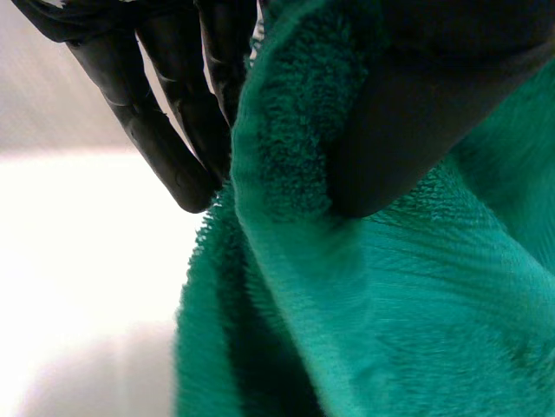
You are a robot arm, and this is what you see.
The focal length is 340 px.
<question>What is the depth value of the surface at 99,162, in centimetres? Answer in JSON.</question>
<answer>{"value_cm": 54.1}</answer>
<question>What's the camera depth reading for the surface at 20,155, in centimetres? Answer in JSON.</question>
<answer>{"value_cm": 51.8}</answer>
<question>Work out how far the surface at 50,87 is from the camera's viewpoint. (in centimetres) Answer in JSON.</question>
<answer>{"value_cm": 50.4}</answer>
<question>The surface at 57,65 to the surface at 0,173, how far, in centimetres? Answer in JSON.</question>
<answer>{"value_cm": 17.5}</answer>
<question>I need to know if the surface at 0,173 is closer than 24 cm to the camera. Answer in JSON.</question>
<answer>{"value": false}</answer>
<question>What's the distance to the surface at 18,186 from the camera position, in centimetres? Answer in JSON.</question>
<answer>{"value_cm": 44.5}</answer>
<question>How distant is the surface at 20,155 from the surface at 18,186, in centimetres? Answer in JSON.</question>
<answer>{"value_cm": 10.4}</answer>
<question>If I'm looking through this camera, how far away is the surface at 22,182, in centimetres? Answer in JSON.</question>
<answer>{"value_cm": 45.3}</answer>
